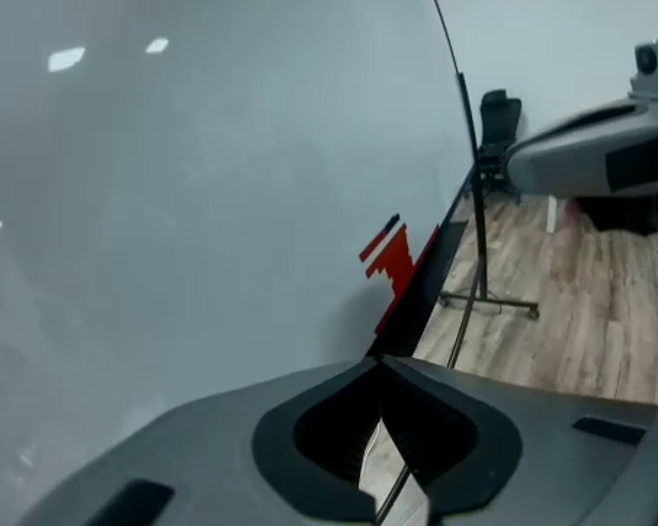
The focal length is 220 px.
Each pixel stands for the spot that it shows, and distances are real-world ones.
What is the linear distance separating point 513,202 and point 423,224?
188.3cm

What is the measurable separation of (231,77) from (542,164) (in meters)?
0.191

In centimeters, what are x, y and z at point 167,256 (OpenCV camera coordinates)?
(-9.0, -0.2, 11.3)

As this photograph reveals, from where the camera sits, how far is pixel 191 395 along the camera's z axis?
124mm

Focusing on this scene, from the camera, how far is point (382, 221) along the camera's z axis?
0.251m

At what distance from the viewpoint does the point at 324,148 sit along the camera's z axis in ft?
0.589

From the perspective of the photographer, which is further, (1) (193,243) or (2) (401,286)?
(2) (401,286)

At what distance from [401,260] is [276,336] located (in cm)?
19.3

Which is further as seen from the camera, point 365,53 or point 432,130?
point 432,130

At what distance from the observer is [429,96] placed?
325mm

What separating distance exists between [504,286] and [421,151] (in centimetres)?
107.5

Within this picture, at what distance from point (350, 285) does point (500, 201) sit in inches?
81.90

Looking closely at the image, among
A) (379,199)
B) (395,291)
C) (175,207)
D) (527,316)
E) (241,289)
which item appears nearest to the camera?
(175,207)

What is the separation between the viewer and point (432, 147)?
340 mm

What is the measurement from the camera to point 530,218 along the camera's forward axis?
121.7 centimetres

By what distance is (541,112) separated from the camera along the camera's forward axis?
3.741ft

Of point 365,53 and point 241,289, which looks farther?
point 365,53

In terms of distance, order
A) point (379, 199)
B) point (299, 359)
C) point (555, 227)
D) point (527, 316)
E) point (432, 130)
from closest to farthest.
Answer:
point (299, 359) → point (379, 199) → point (432, 130) → point (527, 316) → point (555, 227)

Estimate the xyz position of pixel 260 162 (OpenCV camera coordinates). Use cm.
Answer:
(-4.9, -6.9, 14.4)

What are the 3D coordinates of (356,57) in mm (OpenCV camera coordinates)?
(21, -231, 188)

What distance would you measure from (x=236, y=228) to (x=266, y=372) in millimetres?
109

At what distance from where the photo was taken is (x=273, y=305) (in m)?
0.164

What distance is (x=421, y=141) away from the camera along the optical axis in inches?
12.25
